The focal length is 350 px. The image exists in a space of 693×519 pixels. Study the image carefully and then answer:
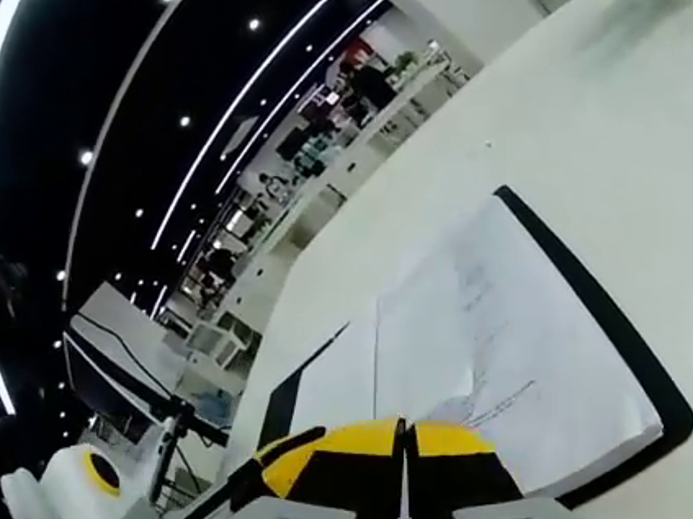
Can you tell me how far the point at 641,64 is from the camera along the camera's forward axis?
0.796 feet

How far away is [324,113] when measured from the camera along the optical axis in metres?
4.840

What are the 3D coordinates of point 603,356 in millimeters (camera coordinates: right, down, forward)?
(127, 49, 132)

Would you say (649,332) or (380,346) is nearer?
(649,332)

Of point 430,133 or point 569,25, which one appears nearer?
point 569,25

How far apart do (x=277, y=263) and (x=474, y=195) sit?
2452 mm

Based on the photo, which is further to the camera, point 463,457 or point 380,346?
point 380,346

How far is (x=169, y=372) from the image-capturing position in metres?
4.024

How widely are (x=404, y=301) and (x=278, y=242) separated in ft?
8.736

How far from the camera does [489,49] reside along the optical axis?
2127 millimetres

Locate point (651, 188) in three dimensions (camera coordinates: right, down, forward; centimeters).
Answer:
(21.1, -5.4, 16.9)

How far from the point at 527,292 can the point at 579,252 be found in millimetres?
51

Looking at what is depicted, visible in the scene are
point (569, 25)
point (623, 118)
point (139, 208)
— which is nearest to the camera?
point (623, 118)

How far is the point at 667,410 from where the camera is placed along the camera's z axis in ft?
0.302

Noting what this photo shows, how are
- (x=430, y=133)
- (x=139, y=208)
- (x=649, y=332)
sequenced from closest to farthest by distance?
(x=649, y=332) → (x=430, y=133) → (x=139, y=208)

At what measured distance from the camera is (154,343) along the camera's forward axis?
4.189 m

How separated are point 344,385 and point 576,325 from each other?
256mm

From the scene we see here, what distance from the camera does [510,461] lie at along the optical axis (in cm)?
13.9

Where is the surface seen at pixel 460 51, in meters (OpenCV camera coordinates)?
(0.848, -1.700, 2.310)

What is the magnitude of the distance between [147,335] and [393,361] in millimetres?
4942

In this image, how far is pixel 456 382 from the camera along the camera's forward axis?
0.708ft

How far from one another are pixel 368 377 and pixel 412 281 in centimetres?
11.6

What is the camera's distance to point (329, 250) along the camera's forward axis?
34.51 inches
